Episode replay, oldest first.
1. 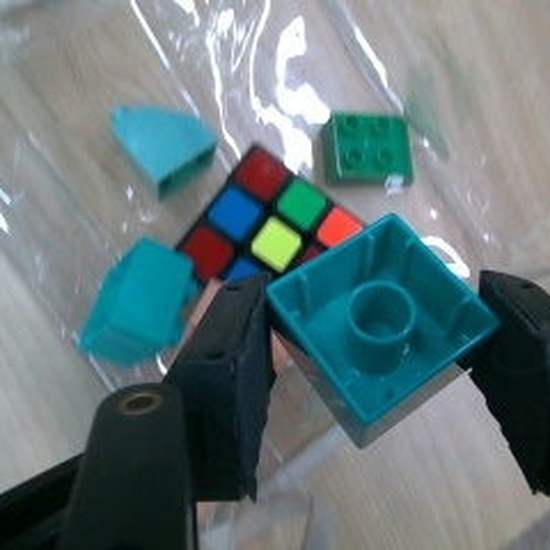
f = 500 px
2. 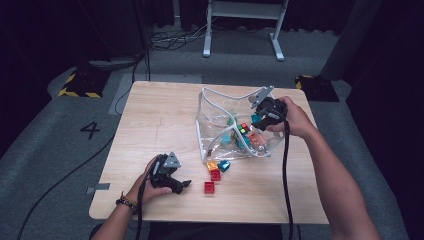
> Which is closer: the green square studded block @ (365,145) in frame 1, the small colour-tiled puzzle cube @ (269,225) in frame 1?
the small colour-tiled puzzle cube
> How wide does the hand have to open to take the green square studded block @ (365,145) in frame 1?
~42 mm
